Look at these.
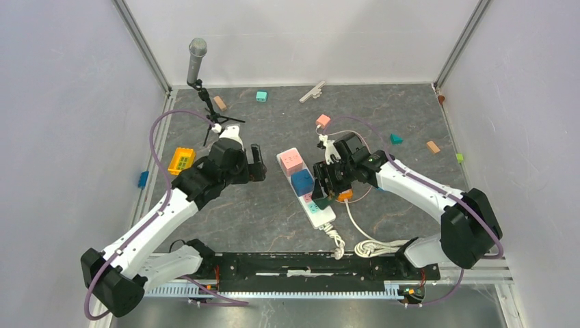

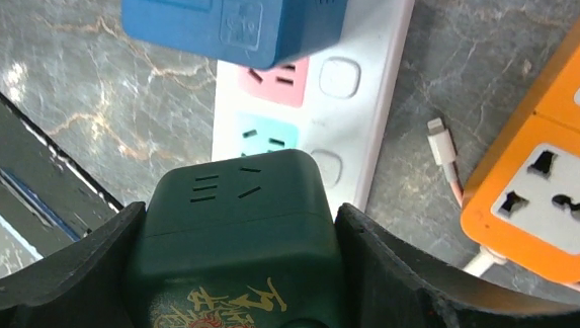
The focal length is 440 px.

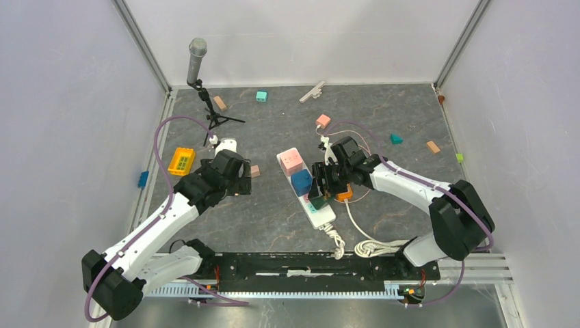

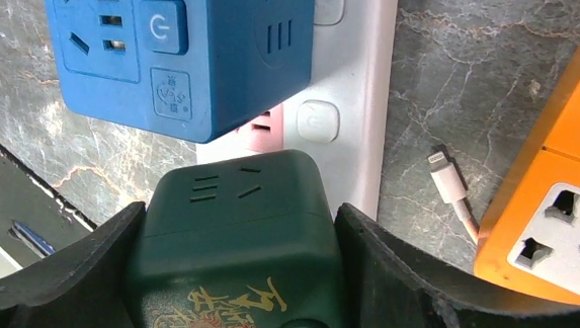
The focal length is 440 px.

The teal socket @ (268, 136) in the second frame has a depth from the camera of 0.205 metres.
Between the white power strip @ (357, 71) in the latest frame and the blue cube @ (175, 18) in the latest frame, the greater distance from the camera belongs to the white power strip.
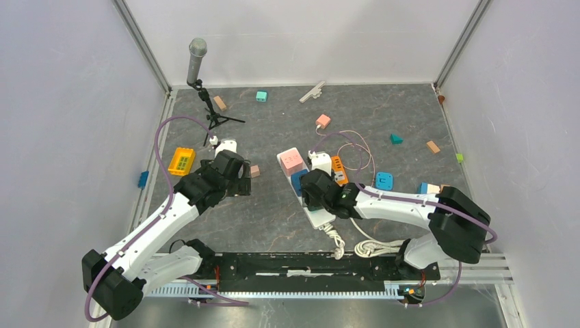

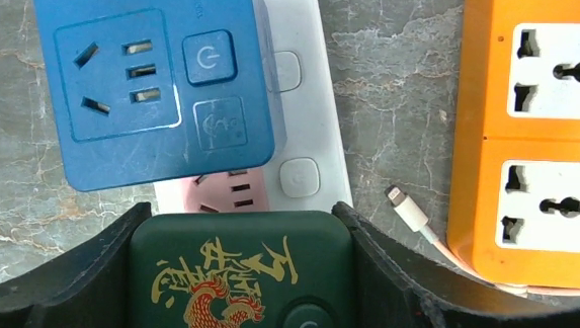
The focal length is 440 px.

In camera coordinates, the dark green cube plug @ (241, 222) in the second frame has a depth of 0.114 metres.
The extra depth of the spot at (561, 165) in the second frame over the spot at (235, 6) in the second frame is 0.039 metres.
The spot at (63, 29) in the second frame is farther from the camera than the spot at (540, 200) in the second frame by 0.102 metres.
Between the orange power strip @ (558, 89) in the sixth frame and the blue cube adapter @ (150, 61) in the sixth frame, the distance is 0.145 metres.
